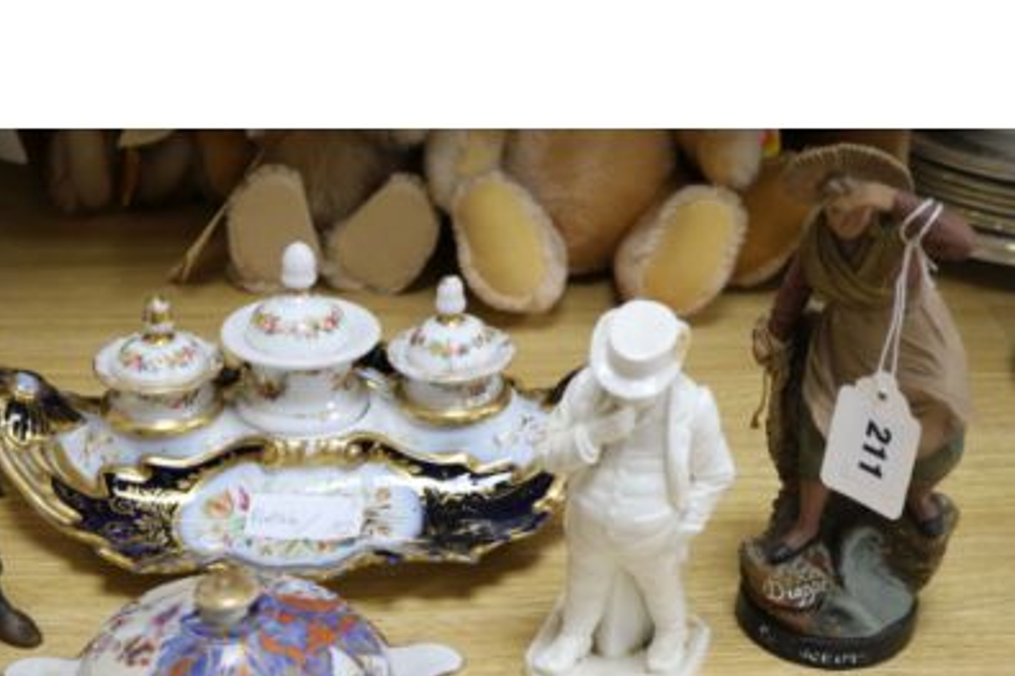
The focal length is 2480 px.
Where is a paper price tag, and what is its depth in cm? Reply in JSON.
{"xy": [872, 445], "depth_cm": 100.5}
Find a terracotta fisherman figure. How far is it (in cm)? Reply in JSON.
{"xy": [882, 438], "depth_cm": 100.1}
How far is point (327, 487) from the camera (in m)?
1.11
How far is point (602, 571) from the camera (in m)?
1.01
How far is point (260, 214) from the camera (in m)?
1.34
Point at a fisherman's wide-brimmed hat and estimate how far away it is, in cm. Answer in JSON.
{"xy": [844, 165], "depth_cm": 97.3}
